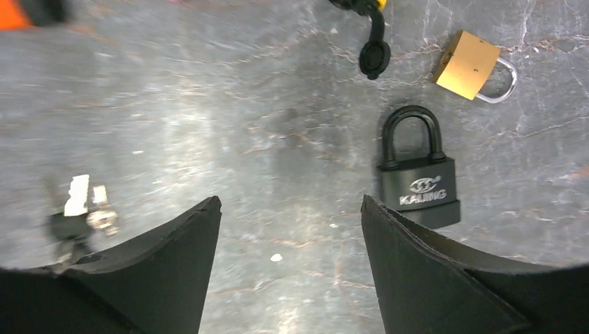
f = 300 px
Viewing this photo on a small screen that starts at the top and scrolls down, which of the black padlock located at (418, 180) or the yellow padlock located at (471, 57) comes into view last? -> the black padlock
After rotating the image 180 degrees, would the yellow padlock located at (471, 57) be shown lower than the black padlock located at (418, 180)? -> yes
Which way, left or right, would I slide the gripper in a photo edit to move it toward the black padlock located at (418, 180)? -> right
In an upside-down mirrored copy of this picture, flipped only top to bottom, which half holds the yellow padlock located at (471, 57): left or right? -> right
